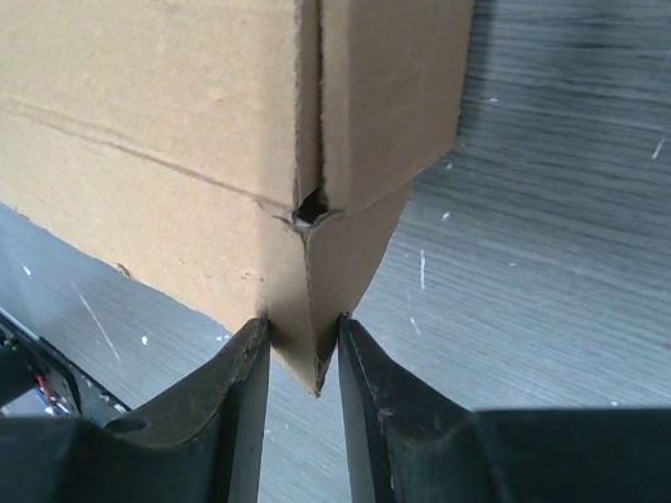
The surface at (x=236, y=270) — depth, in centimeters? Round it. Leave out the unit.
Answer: 14
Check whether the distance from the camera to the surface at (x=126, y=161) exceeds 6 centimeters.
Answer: Yes
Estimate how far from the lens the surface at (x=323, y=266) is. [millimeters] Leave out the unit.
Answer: 125
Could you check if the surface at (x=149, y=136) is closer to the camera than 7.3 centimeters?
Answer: No
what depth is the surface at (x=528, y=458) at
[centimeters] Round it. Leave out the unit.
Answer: 3
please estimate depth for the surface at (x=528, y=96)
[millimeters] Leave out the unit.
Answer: 143
